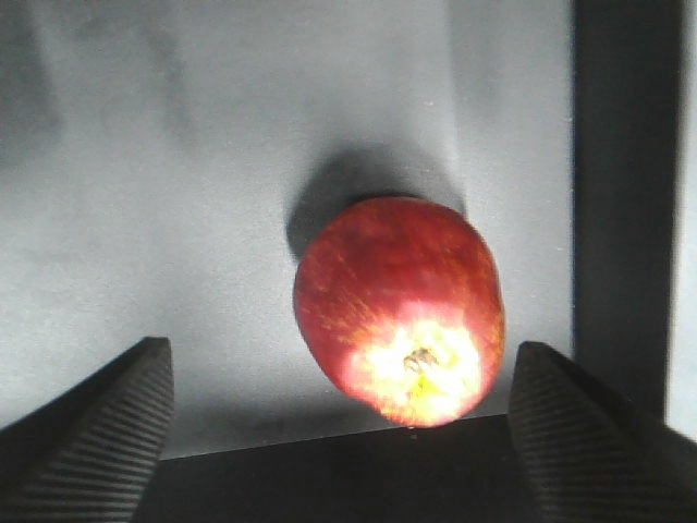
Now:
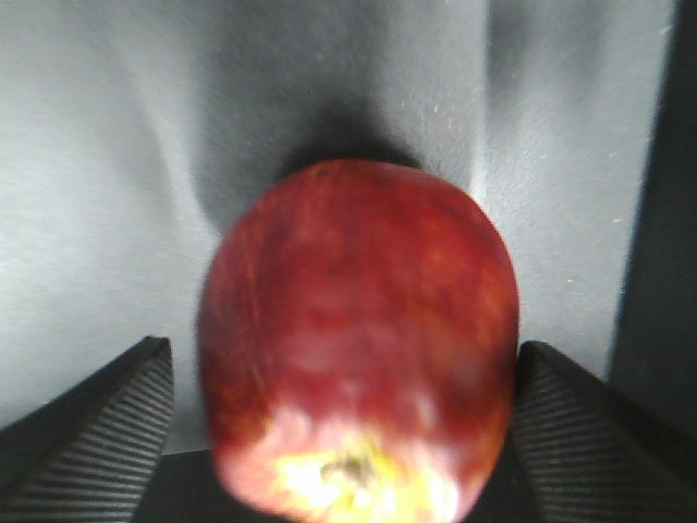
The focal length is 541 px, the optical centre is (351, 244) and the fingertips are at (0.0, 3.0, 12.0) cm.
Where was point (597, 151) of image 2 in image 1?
[538, 199]
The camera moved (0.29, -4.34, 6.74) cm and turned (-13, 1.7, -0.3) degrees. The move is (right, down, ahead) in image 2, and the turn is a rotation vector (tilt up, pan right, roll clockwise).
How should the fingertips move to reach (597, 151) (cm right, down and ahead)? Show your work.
In image 1: (538, 199)
Lens distortion: small
Without the rotation = (538, 199) rotated by (13, -1.7, 0.3) degrees = (529, 73)
Disparity in y = 73 - 151 = -78 px
Pixels from centre = 73 - 244 = -171 px
Depth = (focal length × move down - pixels from centre × move ahead) / disparity = (541 × (-4.34) - (-171) × 6.74) / (-78) = (-2347.94 - (-1152.54)) / (-78) = -1195.4 / (-78) = 15.3 cm
Right of the camera = (x - centre x) × depth / focal length = (597 - 351) × 15.3 / 541 = 7.0 cm
Down from the camera = (y - centre y) × depth / focal length = (151 - 244) × 15.3 / 541 = -2.6 cm
Offset = (right, down, depth) - fingertips = (7.0, -2.6, 15.3) - (0.0, 3.0, 12.0) = (7.0, -5.6, 3.3) cm
Between the fingers? no
